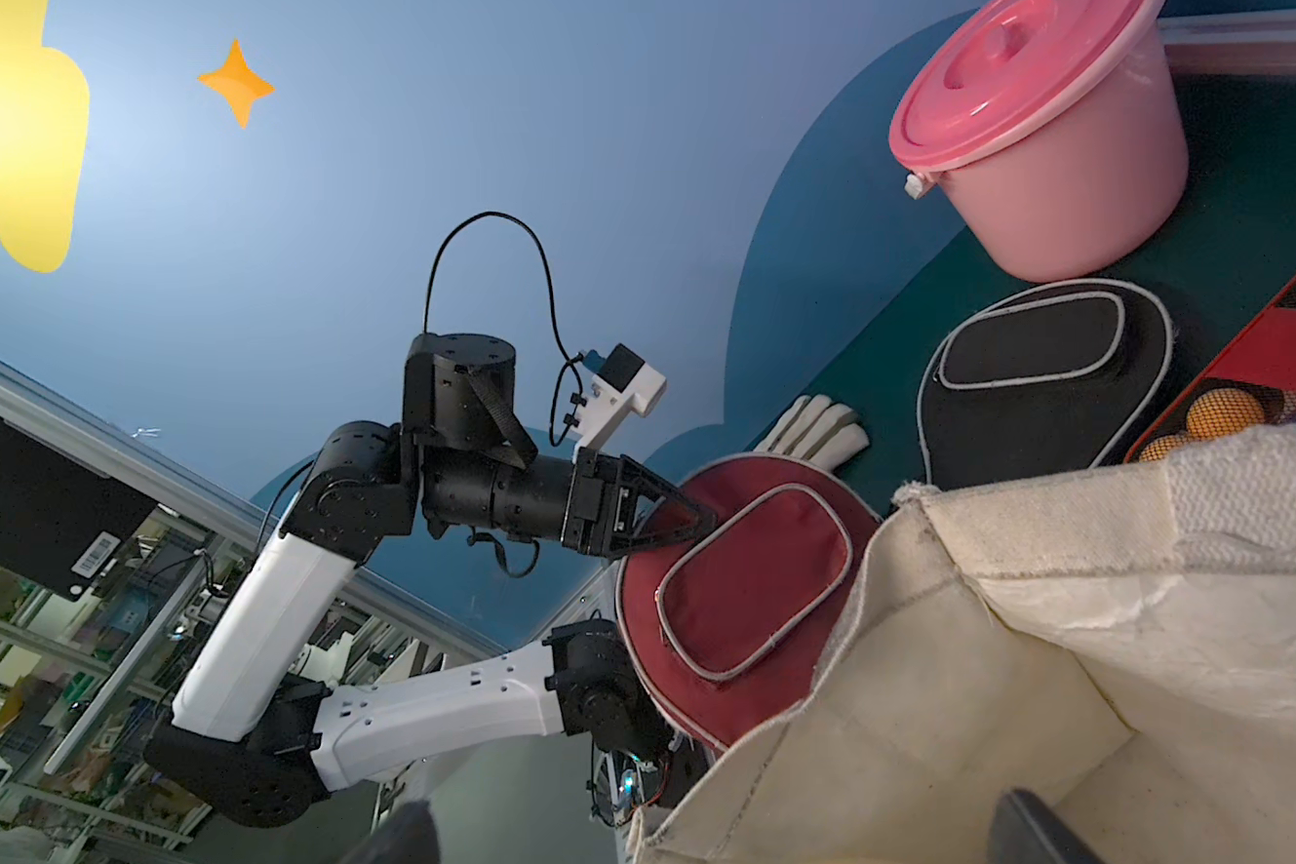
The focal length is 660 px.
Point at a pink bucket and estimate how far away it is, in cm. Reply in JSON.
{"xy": [1034, 116], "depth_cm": 47.5}
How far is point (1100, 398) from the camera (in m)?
0.482
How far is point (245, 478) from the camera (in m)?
0.807
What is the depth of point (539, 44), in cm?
64.0
